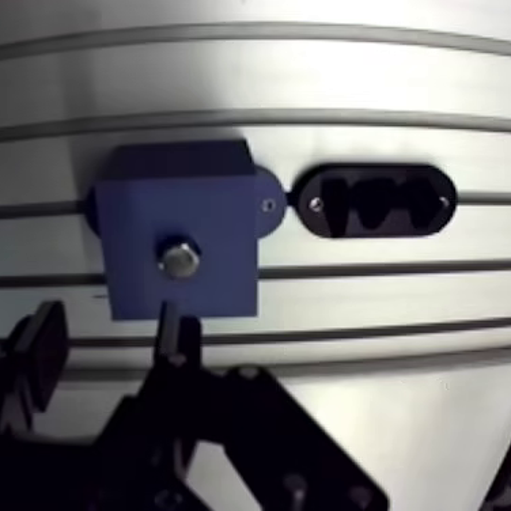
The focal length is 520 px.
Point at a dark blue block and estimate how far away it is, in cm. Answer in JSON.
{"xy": [174, 190], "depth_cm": 23.3}
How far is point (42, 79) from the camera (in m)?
0.27
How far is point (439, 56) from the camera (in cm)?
26.5
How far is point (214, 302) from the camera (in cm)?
25.8
